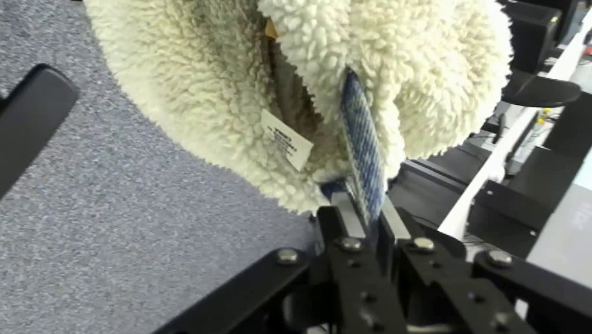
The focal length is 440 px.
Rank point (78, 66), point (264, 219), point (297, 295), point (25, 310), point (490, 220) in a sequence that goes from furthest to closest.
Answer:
1. point (490, 220)
2. point (264, 219)
3. point (25, 310)
4. point (78, 66)
5. point (297, 295)

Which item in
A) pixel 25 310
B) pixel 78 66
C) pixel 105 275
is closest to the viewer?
pixel 78 66

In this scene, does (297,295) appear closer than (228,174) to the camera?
Yes

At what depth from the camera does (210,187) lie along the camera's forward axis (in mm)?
2062

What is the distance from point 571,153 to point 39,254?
377.7 cm

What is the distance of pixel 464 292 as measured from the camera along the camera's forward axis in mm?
100

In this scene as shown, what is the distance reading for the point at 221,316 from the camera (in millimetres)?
96

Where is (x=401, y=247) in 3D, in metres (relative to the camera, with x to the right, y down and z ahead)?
(0.030, 0.023, 0.127)

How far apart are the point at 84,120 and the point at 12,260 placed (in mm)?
528

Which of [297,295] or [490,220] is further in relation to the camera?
[490,220]

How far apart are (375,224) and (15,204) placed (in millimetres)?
1523

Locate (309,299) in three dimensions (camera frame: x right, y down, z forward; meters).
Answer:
(0.004, 0.035, 0.119)

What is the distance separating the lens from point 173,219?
6.450 feet

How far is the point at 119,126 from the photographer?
5.057 feet

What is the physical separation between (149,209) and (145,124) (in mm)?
392

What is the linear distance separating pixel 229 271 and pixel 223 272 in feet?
0.137

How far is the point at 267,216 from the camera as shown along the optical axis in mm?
2571

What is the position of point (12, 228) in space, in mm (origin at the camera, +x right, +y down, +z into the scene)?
(-917, 197, 1390)

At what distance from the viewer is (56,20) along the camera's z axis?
4.062 feet

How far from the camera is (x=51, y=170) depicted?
141.3cm

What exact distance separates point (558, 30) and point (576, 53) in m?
0.342

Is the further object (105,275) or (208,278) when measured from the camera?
(208,278)

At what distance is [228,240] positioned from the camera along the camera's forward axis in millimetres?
2379
